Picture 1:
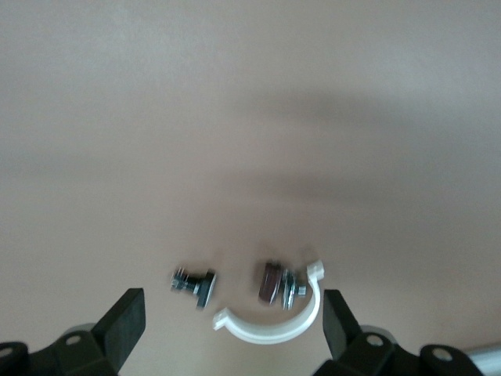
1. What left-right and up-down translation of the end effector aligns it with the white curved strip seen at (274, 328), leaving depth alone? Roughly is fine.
Right by 46 millimeters, down by 202 millimeters.
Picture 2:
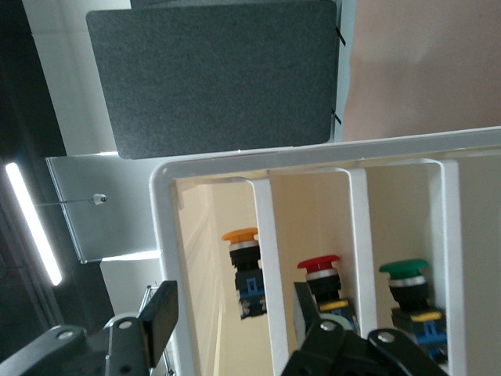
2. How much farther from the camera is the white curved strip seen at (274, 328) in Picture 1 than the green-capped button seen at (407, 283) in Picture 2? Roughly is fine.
273 millimeters.
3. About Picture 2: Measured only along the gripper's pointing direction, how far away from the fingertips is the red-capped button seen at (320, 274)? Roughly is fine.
Approximately 96 millimeters.
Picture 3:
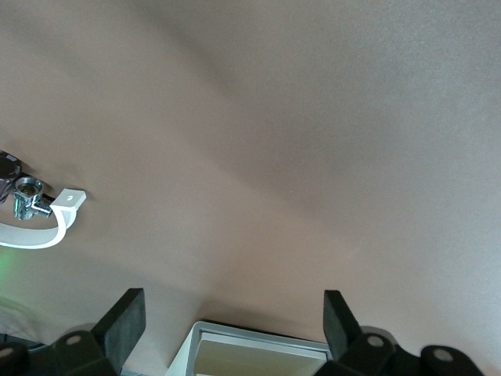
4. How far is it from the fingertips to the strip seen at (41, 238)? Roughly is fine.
Approximately 313 millimeters.
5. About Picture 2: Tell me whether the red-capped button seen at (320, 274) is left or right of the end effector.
Right.
